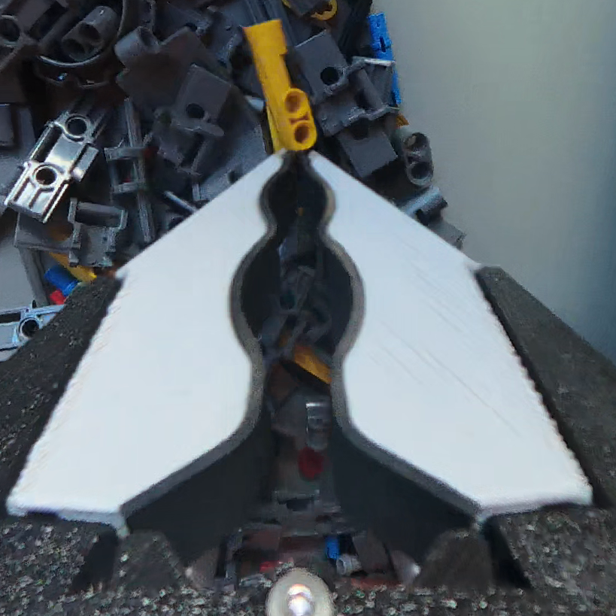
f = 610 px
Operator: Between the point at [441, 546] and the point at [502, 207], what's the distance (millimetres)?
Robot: Best guess: 128 millimetres.
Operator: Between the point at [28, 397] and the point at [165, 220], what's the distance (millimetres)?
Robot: Best guess: 94 millimetres.
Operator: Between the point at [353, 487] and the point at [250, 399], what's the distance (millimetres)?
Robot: Best guess: 17 millimetres.
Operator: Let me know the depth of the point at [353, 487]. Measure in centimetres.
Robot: About 8.0 centimetres.
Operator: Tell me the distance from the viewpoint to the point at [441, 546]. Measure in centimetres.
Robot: Roughly 6.4 centimetres from the viewpoint.
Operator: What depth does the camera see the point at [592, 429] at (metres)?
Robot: The camera is 0.075 metres from the point at [592, 429].
